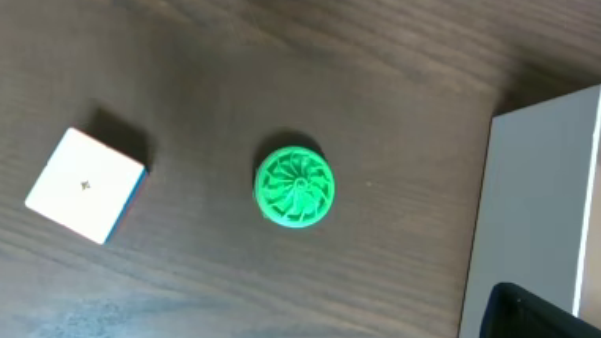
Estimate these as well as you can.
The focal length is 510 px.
Estimate the real-world distance between point (x=41, y=40) and point (x=399, y=81). No need to be exact. Write numbers in words.
twenty-six centimetres

What distance separates point (x=130, y=86) from point (x=251, y=67)? No need to be exact. Write numbers in words.
nine centimetres

For the log: distance between point (x=237, y=272) and point (x=475, y=24)? No need to be exact. Write numbers in words.
twenty-six centimetres

Depth estimate for point (x=295, y=81), please. No need to be exact. Write numbers in words.
thirty-seven centimetres

How far is point (x=237, y=272) from me, looking through this camera? No need to be exact. Write numbers in words.
thirty-four centimetres

the depth at point (x=41, y=40)? No need to be exact. Write numbers in words.
thirty-two centimetres

